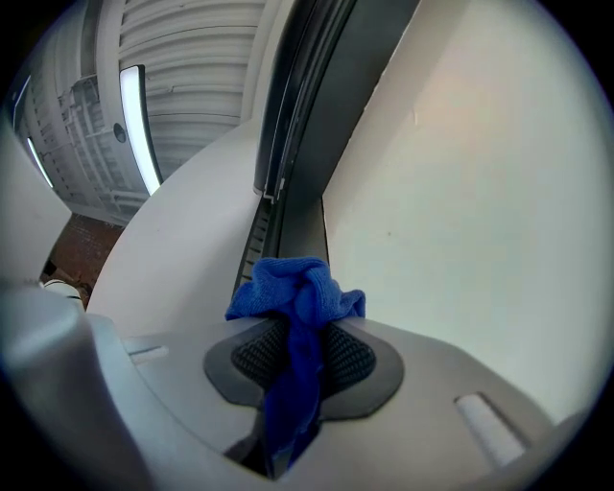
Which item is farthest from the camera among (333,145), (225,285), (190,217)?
(190,217)

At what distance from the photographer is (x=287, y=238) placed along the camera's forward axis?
0.157 m

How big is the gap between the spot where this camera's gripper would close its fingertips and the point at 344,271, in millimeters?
50

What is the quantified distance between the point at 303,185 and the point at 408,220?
154 millimetres

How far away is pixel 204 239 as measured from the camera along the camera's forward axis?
0.222 m

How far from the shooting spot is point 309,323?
9.5cm

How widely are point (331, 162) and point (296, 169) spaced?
0.050m

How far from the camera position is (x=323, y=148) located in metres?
0.158

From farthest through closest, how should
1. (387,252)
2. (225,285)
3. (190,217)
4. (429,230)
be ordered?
1. (190,217)
2. (225,285)
3. (387,252)
4. (429,230)

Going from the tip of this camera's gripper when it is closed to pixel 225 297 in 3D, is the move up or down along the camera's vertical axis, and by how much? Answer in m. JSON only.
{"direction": "down", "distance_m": 0.027}

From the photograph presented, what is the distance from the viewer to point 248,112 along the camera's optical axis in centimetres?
79.0

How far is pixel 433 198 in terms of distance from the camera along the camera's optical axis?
0.173 ft

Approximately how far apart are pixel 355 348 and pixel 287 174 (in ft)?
0.588

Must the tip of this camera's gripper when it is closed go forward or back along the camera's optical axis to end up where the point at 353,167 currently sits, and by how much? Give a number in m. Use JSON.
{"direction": "forward", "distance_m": 0.026}

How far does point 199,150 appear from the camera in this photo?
1.058 m

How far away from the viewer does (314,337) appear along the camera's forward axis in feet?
0.314

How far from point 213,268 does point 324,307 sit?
0.191 meters

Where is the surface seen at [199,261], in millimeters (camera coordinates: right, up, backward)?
(-173, -31, -198)

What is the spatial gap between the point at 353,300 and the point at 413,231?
61mm

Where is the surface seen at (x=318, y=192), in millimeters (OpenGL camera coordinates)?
(16, 76, -214)

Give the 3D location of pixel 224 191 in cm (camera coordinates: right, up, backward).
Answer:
(-19.2, 11.8, -30.0)

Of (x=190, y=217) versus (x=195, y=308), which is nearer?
(x=195, y=308)

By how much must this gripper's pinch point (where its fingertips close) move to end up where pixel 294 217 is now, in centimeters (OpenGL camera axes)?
(-1.0, 8.4, -7.1)

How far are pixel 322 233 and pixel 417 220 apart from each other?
11.9 centimetres

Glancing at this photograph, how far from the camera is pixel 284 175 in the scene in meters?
0.165

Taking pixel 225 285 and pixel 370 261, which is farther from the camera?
pixel 225 285

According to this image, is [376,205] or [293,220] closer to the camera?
[376,205]
